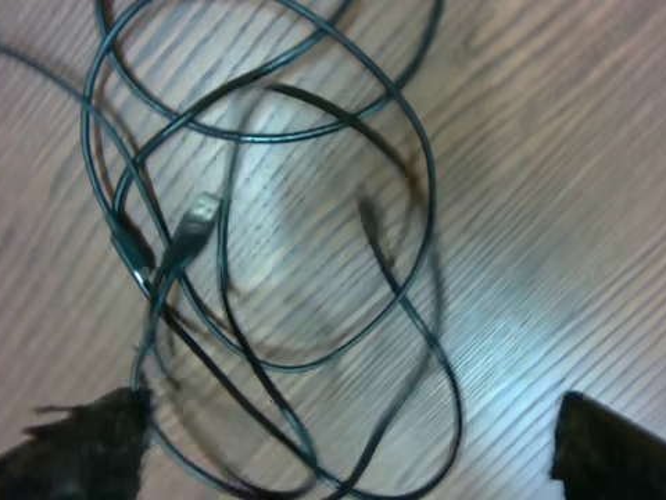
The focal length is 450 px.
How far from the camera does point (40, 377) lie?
0.935 ft

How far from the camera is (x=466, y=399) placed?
28.7 centimetres

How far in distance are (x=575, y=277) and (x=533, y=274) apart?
26 millimetres

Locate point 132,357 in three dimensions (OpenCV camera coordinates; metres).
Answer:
(-0.122, 0.066, 0.281)

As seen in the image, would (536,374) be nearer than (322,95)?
No

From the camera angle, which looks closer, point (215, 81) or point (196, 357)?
point (215, 81)

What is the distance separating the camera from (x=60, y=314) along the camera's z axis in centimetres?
27.4

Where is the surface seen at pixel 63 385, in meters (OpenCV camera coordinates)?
(-0.167, 0.084, 0.287)

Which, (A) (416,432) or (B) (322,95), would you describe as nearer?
(B) (322,95)

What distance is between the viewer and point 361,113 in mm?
242

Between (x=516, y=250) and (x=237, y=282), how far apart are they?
0.17m

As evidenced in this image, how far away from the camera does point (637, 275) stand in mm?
263

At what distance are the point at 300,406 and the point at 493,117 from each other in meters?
0.21

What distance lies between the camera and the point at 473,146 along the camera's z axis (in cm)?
24.5

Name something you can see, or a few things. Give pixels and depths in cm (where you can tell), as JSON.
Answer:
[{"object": "cables", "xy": [430, 175]}, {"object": "silvery plug", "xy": [199, 215], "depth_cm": 25.8}, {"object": "small dark plug", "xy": [368, 215], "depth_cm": 25.7}]

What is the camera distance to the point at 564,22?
228mm

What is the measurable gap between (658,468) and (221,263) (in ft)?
0.76

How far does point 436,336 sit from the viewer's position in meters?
0.28
